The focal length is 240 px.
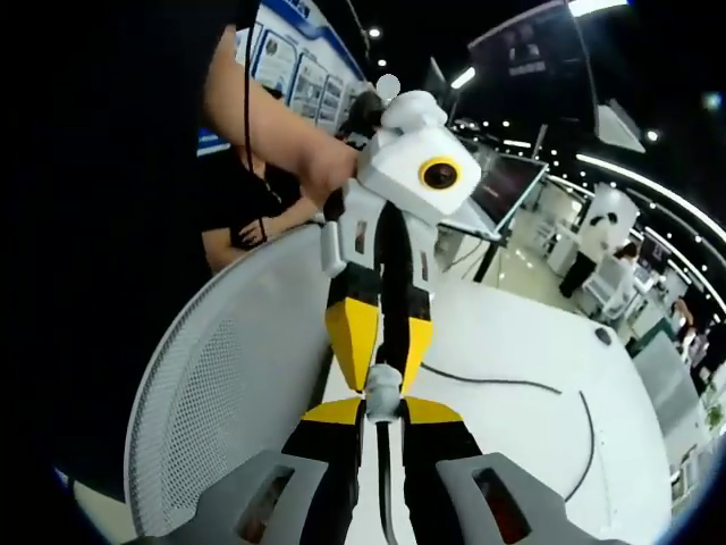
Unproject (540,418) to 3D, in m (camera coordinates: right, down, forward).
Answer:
(0.308, 0.251, 0.311)

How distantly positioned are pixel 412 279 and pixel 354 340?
0.058 m

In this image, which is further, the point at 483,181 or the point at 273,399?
the point at 483,181

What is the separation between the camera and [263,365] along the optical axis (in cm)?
24.2

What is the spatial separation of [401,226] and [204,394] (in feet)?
0.703

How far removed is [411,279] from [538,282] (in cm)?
345.8

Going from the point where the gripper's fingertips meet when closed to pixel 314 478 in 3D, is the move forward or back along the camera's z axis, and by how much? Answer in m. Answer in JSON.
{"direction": "back", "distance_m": 0.081}

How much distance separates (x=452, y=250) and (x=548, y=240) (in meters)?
2.801

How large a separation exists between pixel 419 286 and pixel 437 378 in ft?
0.855

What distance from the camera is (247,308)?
0.755 feet

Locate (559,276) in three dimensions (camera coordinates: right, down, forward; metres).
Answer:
(3.121, -0.100, 3.152)

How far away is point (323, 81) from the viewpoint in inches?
70.43

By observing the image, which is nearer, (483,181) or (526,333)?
(526,333)

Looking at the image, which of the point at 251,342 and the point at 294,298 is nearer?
the point at 251,342

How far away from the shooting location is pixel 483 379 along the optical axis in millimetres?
371

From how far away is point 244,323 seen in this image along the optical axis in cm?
22.5

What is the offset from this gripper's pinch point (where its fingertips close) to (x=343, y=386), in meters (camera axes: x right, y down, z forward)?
(-0.047, 0.083, 0.184)

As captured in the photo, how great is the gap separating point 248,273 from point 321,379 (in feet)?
0.607

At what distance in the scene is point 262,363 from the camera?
0.241 meters

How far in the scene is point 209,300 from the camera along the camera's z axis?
0.182 m

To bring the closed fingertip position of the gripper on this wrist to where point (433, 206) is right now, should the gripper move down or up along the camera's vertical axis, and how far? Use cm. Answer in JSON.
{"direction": "up", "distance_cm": 11.6}

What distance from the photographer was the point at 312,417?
0.260ft

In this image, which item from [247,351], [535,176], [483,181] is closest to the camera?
[247,351]

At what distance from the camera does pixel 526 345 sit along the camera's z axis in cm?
47.3

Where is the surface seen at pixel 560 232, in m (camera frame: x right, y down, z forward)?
(3.244, -0.872, 3.172)

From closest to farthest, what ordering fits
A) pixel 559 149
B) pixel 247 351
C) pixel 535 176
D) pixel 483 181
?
pixel 247 351
pixel 535 176
pixel 483 181
pixel 559 149

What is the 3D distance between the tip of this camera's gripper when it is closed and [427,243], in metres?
0.109
